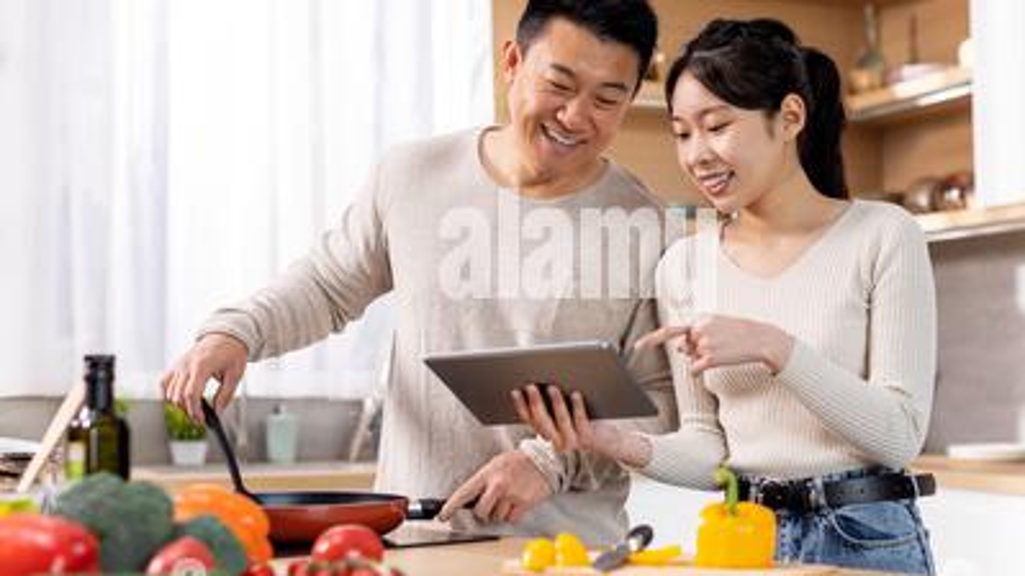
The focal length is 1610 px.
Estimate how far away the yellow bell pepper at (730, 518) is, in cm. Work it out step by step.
Edges: (729, 467), (729, 569)
Actual size parallel to the image plane ~ 11.2 cm
Size in the image = 569 - 467 = 102 px
Distance from the camera = focal length * actual size / size in the image = 1610 * 11.2 / 102 = 176.8 cm
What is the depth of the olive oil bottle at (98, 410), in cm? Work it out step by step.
Edges: (98, 353), (98, 473)
Actual size parallel to the image plane ~ 12.8 cm
Size in the image = 473 - 353 = 120 px
Distance from the camera = focal length * actual size / size in the image = 1610 * 12.8 / 120 = 171.7 cm
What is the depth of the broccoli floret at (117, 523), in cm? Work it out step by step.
Edges: (45, 511), (174, 511)
Actual size parallel to the image plane ~ 11.4 cm
Size in the image = 174 - 45 = 129 px
Distance from the camera = focal length * actual size / size in the image = 1610 * 11.4 / 129 = 142.3 cm
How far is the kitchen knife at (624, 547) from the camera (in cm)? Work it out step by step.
Edges: (597, 571), (653, 527)
Actual size parallel to the image plane ~ 7.7 cm
Size in the image = sqrt((653 - 597)**2 + (571 - 527)**2) = 71 px
Distance from the camera = focal length * actual size / size in the image = 1610 * 7.7 / 71 = 174.6 cm
